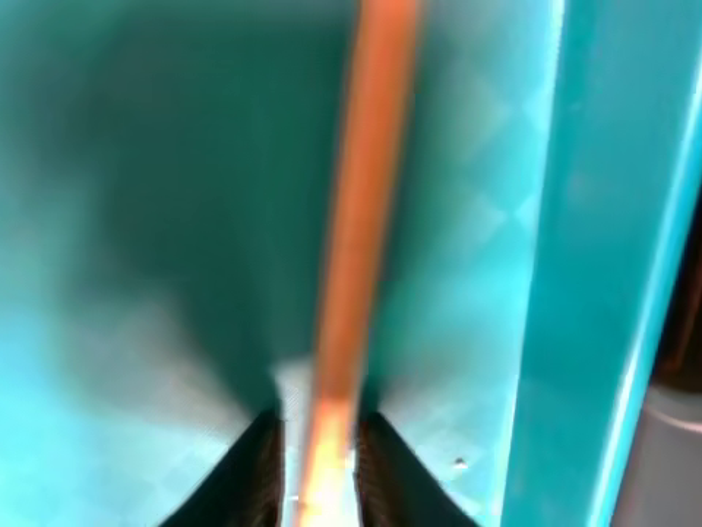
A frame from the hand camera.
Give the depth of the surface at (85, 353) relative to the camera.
8.0 cm
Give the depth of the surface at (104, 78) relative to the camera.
6.2 cm
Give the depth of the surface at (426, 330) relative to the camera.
8.4 cm
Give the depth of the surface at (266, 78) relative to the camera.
6.4 cm
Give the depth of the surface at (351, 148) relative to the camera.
6.9 cm
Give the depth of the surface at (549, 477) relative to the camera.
9.2 cm
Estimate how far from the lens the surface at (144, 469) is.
9.1 cm
